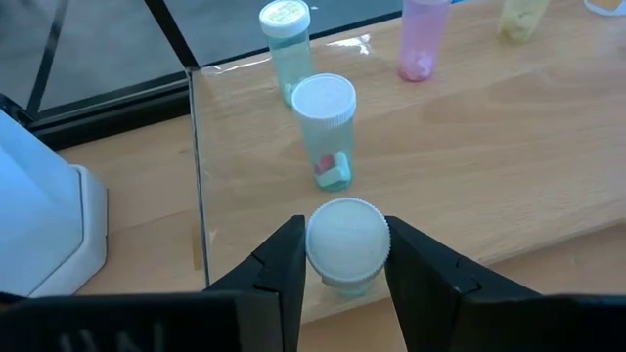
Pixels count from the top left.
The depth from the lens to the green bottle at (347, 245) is 0.097 metres.
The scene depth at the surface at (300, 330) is 0.182 metres.
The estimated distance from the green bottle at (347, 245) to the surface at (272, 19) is 0.127 metres.
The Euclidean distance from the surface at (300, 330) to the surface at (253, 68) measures 0.183 metres.
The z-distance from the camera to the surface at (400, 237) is 0.087 metres.
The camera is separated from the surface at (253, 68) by 0.237 metres.
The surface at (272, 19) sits 0.163 metres from the camera.
